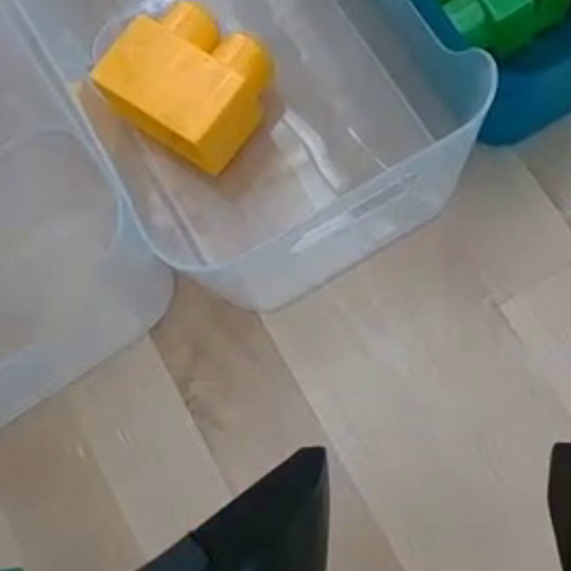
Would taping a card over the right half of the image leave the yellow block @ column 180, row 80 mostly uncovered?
yes

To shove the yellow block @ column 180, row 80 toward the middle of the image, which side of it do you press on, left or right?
left

